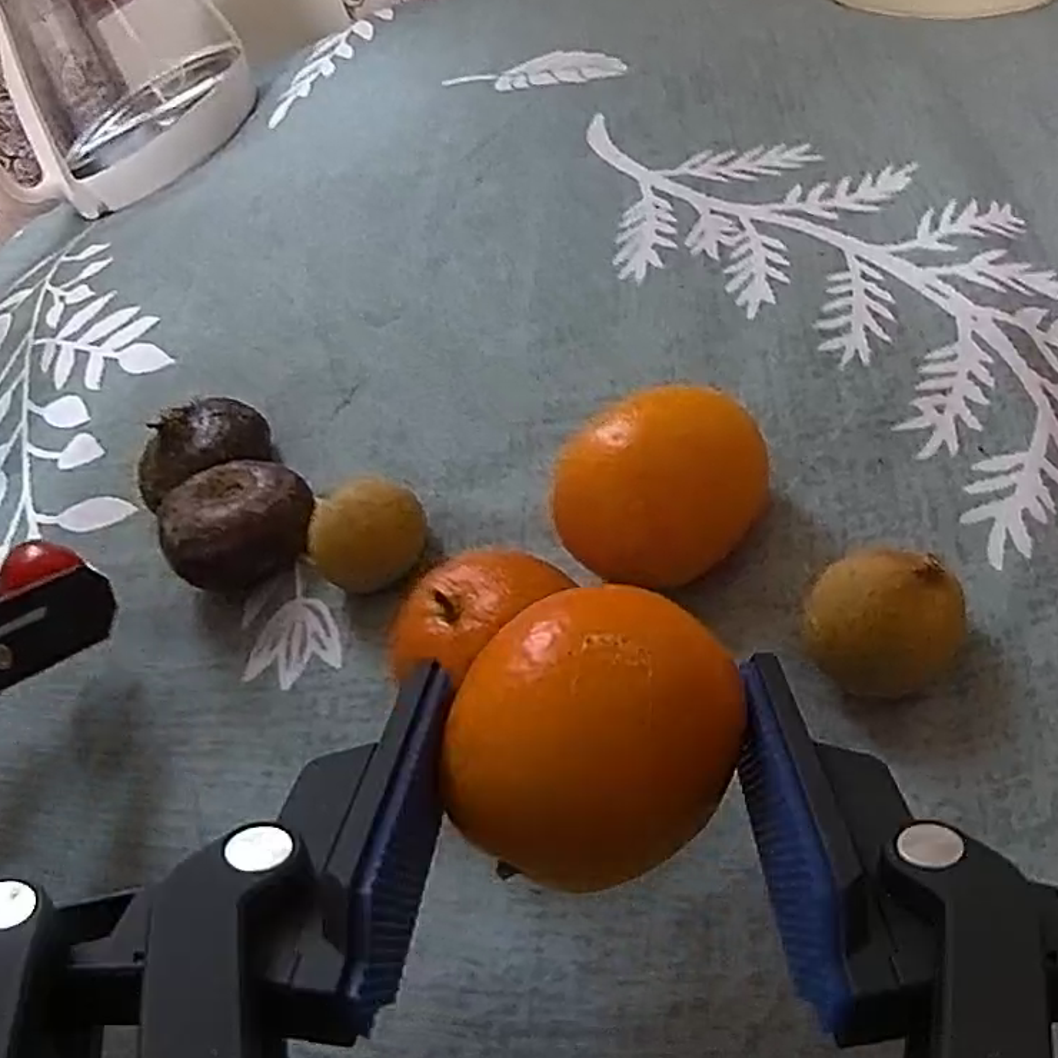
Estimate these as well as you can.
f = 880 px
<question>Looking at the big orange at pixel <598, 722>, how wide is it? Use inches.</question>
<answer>1.3 in, roughly.</answer>
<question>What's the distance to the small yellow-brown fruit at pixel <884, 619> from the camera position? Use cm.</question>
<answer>It's about 13.8 cm away.</answer>
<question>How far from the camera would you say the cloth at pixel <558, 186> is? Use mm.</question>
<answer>It's 304 mm away.</answer>
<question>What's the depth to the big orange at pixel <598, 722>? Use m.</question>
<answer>I'd estimate 0.097 m.</answer>
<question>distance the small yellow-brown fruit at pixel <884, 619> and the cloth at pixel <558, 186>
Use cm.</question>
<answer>My estimate is 21.5 cm.</answer>
